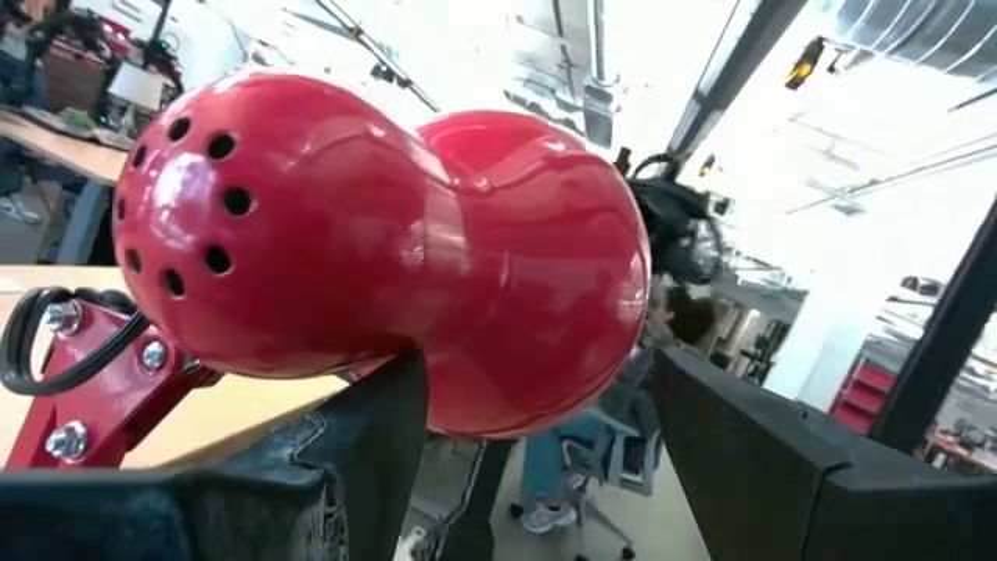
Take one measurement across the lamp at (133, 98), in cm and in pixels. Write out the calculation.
Actual size ≈ 38.3 cm
Edges: (120, 126), (147, 71)
Apparent size = √((147 - 120)² + (126 - 71)²) = 61 px
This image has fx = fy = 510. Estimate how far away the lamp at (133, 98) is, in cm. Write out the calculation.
Depth = focal length × actual size / apparent size = 510 × 38.3 / 61 = 320.2 cm
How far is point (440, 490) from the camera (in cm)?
244.5
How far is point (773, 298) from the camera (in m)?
4.74
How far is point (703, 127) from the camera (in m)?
2.87
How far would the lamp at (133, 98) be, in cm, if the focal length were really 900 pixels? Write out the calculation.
Depth = focal length × actual size / apparent size = 900 × 38.3 / 61 = 565.1 cm
